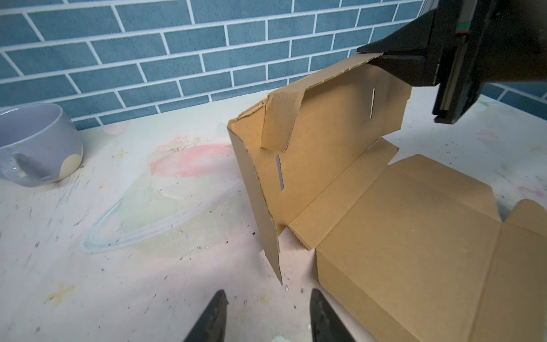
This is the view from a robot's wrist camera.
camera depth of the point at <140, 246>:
236 millimeters
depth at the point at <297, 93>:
125 millimeters
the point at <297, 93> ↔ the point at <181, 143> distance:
303 millimeters
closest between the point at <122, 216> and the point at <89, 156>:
The point at <122, 216>
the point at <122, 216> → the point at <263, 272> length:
208 millimeters
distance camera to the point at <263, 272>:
213 millimeters
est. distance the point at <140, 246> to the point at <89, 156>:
233 millimeters
